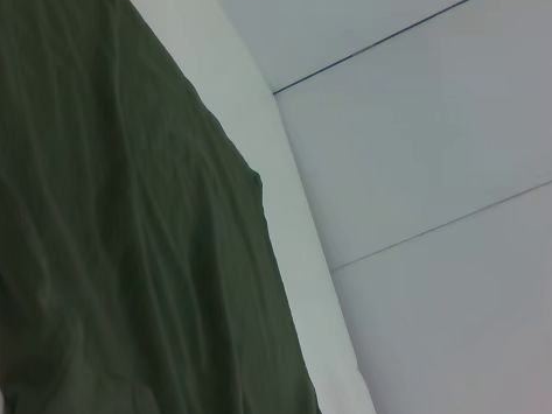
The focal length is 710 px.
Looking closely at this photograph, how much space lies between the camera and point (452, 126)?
1.168m

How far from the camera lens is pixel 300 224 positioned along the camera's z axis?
1.030 metres

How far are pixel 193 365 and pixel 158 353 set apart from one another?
6.1 centimetres

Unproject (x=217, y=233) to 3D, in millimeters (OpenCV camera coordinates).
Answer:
(-46, 21, 564)

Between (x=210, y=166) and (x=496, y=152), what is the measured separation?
60.9 cm

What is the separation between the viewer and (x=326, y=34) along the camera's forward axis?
4.127 ft

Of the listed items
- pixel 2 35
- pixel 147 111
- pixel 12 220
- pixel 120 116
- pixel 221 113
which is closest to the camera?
pixel 12 220

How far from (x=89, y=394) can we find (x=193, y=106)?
0.436 metres

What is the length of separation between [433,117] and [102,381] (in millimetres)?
966

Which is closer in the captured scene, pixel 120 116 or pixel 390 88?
pixel 120 116

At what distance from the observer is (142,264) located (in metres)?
0.392

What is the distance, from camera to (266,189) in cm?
89.2

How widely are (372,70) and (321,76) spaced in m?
0.096

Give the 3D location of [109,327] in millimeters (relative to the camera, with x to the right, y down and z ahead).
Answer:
(-81, 59, 343)

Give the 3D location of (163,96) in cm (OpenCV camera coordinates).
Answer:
(-9.7, -9.6, 61.0)

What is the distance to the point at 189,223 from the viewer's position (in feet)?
1.748

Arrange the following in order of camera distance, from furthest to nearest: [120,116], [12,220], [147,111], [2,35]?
1. [147,111]
2. [120,116]
3. [2,35]
4. [12,220]

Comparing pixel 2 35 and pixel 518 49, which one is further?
pixel 518 49

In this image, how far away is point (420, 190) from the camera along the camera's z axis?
3.737ft

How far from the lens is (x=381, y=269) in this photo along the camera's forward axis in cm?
110.5

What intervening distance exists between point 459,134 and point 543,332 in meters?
0.342

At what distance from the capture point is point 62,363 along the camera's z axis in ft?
0.852

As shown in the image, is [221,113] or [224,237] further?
[221,113]
